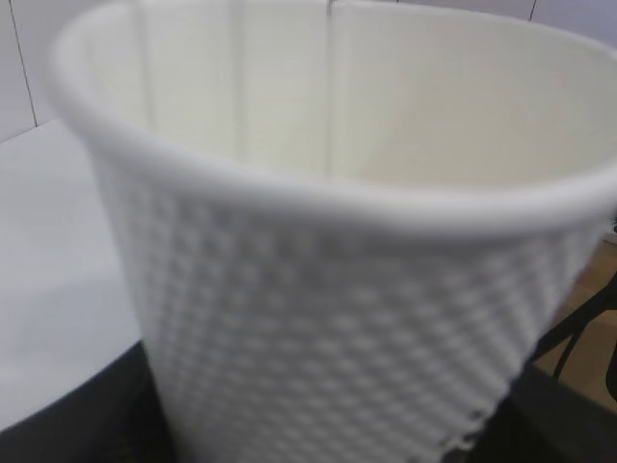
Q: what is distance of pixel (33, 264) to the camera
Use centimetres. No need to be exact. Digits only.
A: 38
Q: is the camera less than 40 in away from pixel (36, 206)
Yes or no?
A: Yes
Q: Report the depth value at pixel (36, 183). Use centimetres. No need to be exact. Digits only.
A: 49
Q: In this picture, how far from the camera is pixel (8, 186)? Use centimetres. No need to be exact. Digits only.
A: 48
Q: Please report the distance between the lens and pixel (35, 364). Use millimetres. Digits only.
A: 298
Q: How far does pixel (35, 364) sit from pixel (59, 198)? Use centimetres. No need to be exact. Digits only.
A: 22
